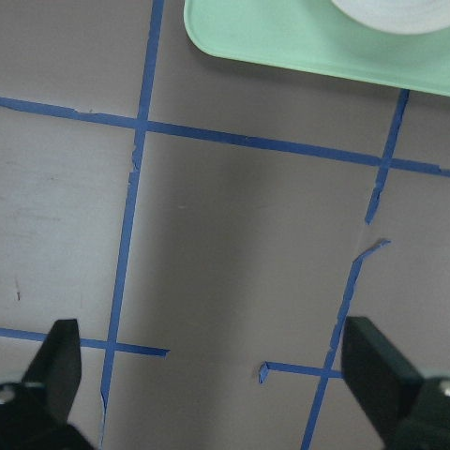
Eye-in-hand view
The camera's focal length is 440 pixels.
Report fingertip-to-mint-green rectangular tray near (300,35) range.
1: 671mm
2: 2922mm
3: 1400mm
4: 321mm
4
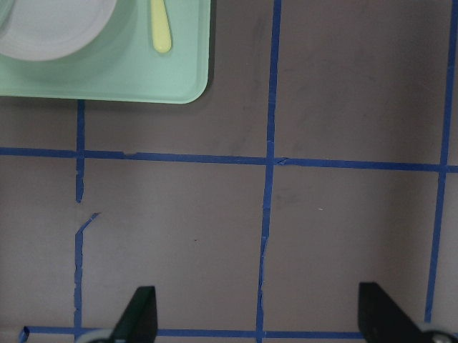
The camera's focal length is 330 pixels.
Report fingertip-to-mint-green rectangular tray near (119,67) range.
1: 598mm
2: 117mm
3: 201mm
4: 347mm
4
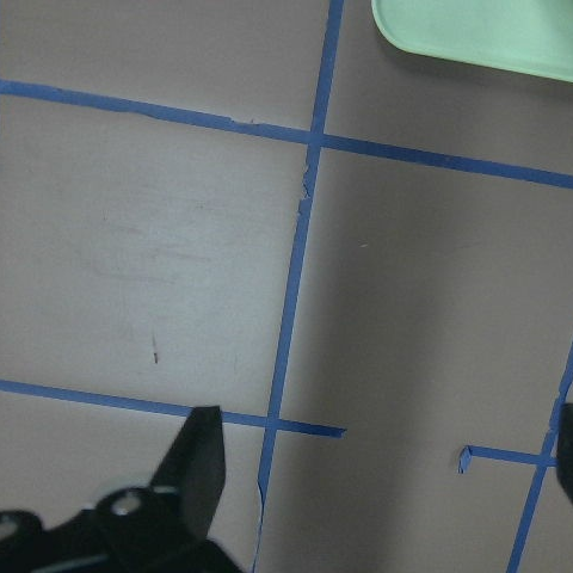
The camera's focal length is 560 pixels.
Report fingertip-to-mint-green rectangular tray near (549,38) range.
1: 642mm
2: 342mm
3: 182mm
2
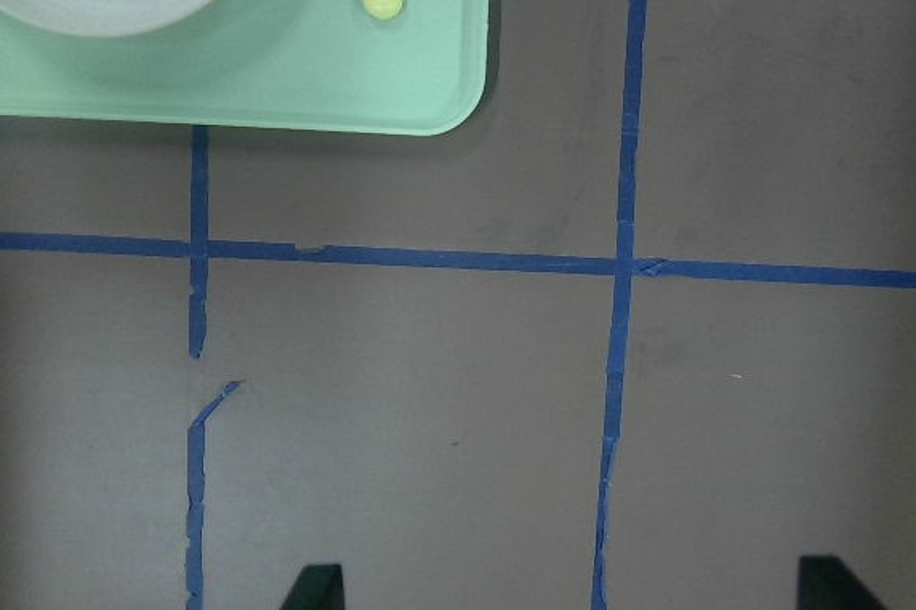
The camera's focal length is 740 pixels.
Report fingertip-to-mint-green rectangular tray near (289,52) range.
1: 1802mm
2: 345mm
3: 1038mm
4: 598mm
2
